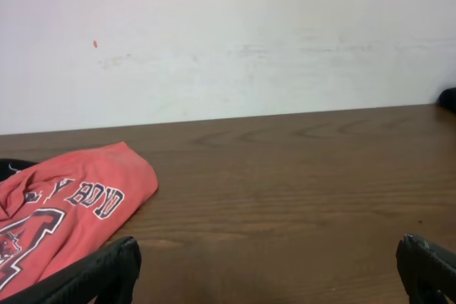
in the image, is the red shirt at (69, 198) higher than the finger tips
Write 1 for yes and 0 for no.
1.
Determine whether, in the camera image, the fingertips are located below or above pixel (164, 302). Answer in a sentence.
The fingertips appear above pixel (164, 302) in the camera image.
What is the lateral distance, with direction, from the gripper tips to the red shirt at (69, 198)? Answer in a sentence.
To line the gripper up with the red shirt at (69, 198), it needs to move 10.2 inches to the left.
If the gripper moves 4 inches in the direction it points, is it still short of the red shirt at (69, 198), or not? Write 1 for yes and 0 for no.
1
